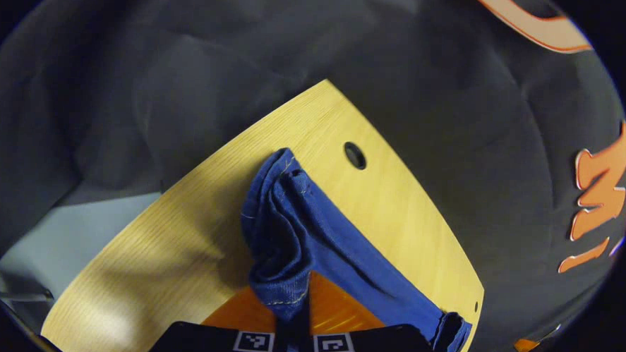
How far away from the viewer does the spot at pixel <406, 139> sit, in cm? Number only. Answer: 53.2
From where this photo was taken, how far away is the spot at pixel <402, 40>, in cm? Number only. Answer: 36.0
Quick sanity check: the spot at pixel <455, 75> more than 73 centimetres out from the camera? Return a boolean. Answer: False
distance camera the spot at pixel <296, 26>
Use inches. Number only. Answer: 16.1
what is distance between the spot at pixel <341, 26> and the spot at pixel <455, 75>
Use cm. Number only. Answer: 26.8
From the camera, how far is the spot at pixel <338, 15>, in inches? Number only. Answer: 14.6
